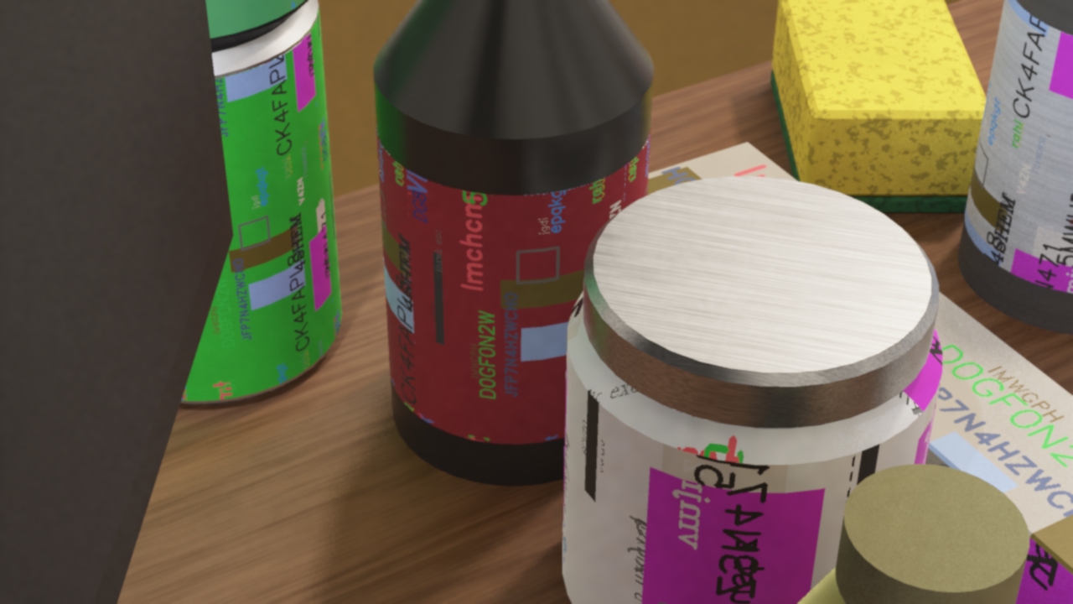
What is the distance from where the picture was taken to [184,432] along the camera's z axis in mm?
480

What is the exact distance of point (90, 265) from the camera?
248 mm

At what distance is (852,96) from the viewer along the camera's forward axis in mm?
554

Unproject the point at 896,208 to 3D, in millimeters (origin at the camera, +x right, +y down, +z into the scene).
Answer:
(118, -31, 567)

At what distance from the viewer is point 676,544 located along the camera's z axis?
37.5 centimetres

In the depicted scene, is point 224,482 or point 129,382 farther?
point 224,482

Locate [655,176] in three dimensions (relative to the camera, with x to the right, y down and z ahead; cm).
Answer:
(3.6, -3.7, 51.7)

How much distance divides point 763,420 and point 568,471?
64 millimetres

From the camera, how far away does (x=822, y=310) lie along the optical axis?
0.36 m

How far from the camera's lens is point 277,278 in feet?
1.54

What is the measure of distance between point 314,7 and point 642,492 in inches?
6.44

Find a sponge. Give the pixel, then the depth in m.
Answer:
(878, 101), 0.552 m

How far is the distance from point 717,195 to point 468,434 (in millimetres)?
100

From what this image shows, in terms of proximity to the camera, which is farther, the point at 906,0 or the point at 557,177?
the point at 906,0

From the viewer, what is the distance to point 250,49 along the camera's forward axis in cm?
43.0

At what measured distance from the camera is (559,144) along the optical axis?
40.2 cm

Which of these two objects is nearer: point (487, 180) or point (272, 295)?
point (487, 180)
